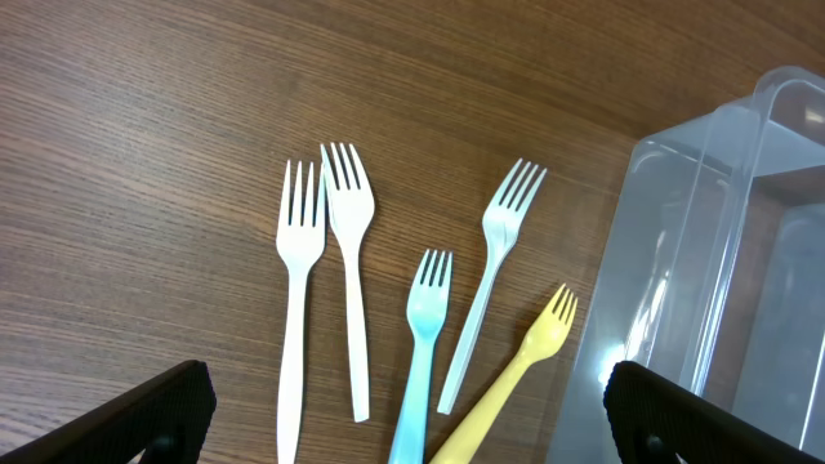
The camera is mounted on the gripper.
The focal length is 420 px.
To bring the pale yellow fork at (545, 337) to the white fork at (302, 227), should the robot move it toward the left or the right side of the image?
Left.
Toward the pale yellow fork at (545, 337) in the image: is the white fork at (302, 227) moved up or down?
Down.
